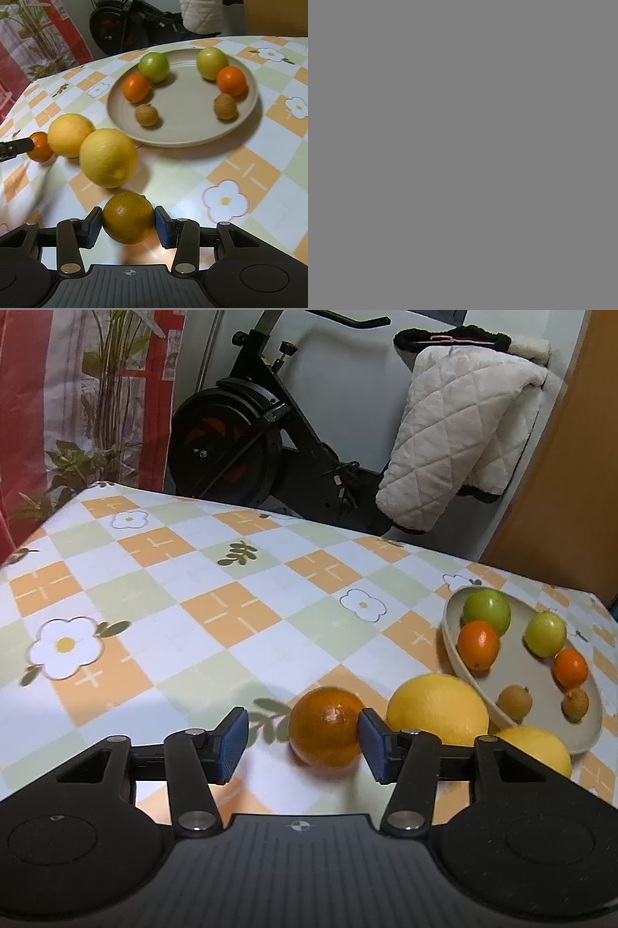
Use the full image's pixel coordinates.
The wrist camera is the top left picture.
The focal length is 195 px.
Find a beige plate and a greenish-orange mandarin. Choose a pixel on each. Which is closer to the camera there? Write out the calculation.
Beige plate: pixel (178, 129), depth ≈ 21.0 cm
Greenish-orange mandarin: pixel (128, 218), depth ≈ 12.4 cm
Comparison: 12.4 < 21.0
Closer to the camera: greenish-orange mandarin
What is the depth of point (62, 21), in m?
0.777
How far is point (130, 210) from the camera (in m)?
0.126
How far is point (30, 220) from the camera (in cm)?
22.5
